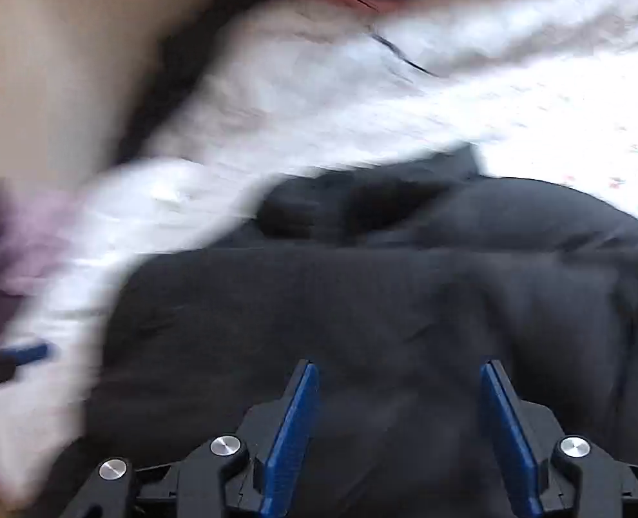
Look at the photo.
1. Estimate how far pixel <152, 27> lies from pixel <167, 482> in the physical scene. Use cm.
About 123.2 centimeters, straight-line.
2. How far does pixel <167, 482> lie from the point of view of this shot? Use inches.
The depth is 2.7 inches.
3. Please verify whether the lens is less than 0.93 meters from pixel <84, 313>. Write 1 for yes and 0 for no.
1
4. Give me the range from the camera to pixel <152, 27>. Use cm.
I'd estimate 94.8 centimeters.
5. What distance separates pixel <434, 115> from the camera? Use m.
Maybe 0.463 meters.
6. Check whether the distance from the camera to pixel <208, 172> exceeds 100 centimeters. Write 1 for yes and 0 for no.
0
